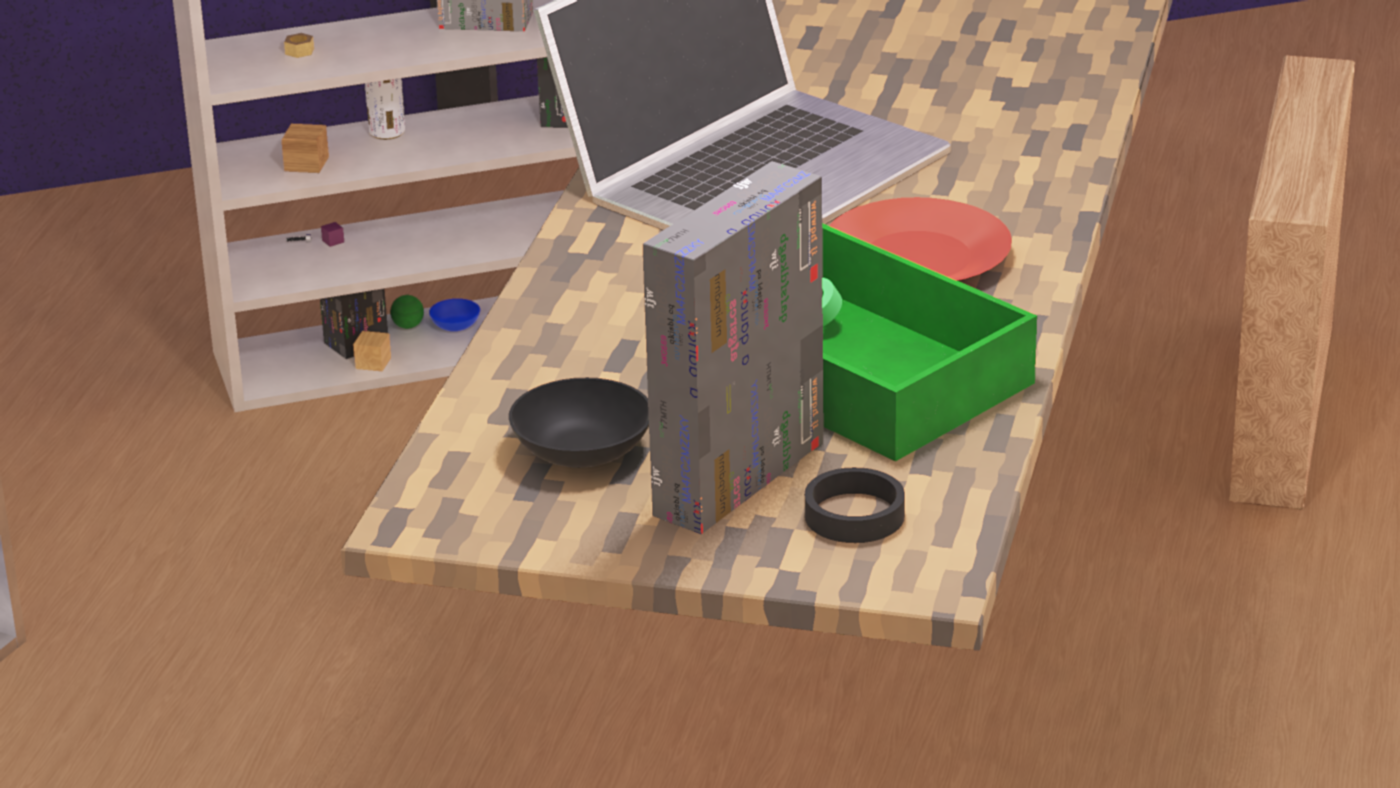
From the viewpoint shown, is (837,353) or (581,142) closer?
(837,353)

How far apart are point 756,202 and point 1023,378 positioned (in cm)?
39.6

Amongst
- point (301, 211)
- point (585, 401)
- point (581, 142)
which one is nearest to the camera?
point (585, 401)

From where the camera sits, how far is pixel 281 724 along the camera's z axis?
4.085m

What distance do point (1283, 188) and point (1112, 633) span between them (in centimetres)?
64.9

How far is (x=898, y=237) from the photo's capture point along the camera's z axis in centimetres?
337.5

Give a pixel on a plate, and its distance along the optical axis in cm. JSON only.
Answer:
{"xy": [931, 233], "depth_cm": 338.1}

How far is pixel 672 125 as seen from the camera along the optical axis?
139.48 inches

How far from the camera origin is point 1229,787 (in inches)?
154.56

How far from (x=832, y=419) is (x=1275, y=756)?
1186 millimetres

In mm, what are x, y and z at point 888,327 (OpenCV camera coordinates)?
(188, -66, 3210)

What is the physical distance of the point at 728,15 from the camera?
11.815ft

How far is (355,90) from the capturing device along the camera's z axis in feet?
18.063

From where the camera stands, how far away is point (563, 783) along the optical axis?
3964 millimetres

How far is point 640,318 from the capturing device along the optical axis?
3.245 meters

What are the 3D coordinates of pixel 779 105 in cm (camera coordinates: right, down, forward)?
(9.0, -32.7, 364.4)

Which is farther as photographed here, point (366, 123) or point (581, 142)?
point (366, 123)

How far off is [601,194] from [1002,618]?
107.0 centimetres
